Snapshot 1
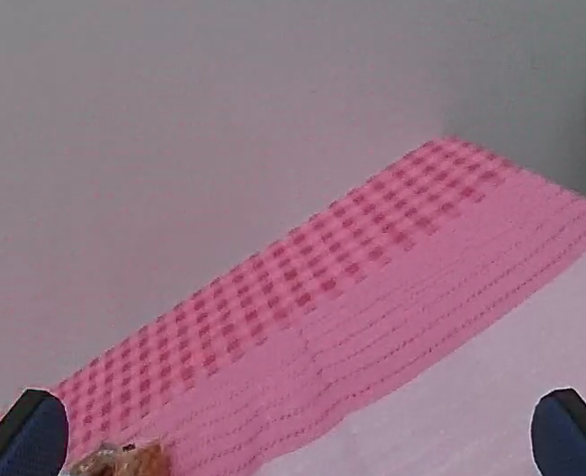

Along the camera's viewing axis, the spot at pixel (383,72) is 0.579 m out.
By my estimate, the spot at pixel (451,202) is 0.494 m from the camera.
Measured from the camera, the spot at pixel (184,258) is 0.608 m away.
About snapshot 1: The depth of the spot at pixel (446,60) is 0.588 m.
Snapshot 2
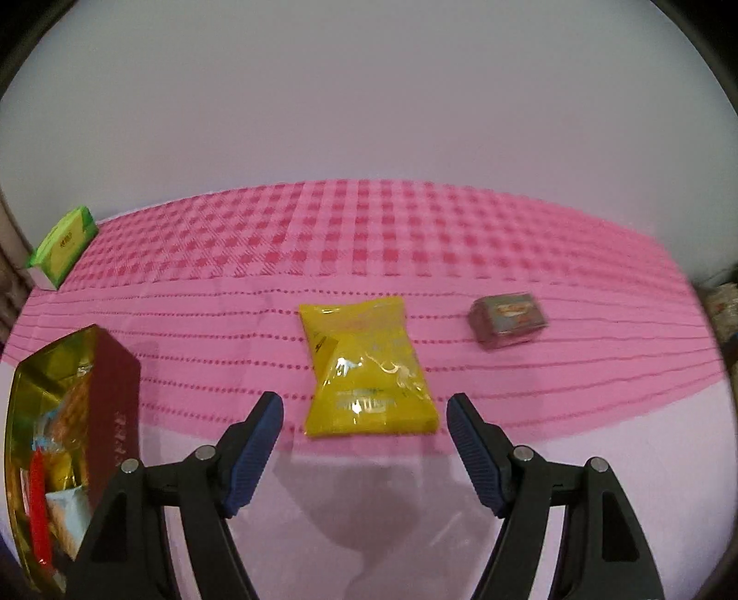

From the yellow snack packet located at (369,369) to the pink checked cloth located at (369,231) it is 0.148 m.
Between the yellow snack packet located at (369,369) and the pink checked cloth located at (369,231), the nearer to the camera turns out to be the yellow snack packet.
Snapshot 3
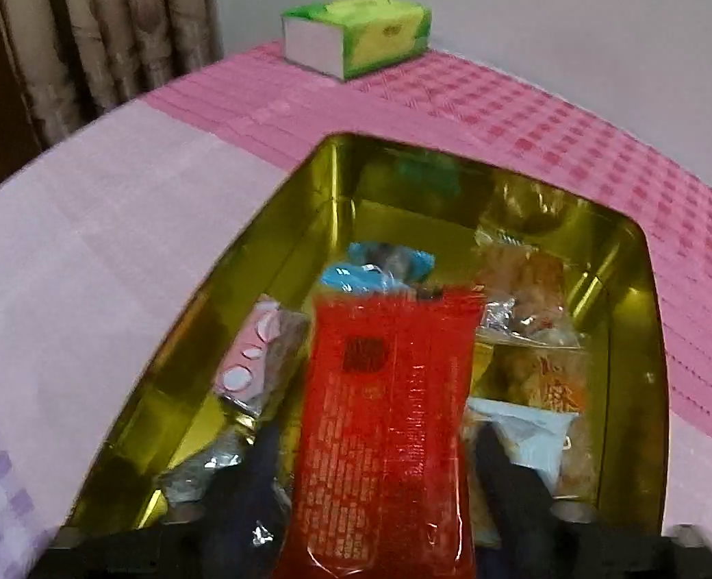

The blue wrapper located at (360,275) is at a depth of 0.184 m.
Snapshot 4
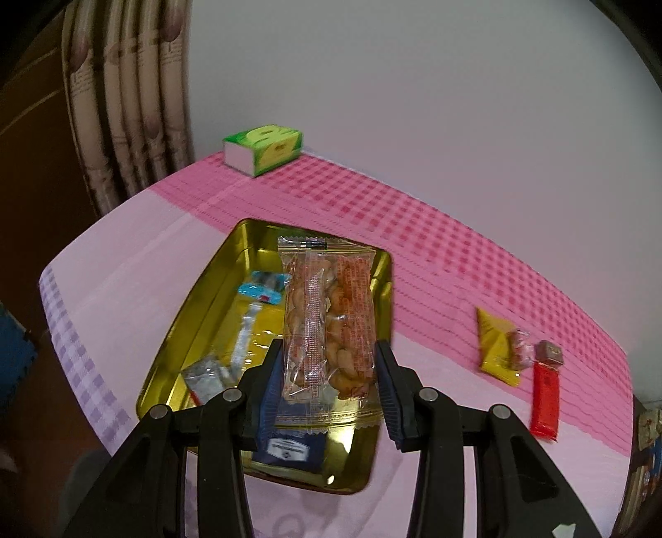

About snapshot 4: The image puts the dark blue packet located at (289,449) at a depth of 0.159 m.
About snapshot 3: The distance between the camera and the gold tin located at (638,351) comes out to 0.151 m.
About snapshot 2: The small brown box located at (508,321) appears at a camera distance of 0.172 m.
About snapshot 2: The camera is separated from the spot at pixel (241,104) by 0.232 m.
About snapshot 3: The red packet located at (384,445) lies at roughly 0.112 m from the camera.
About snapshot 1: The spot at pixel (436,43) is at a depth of 0.579 m.
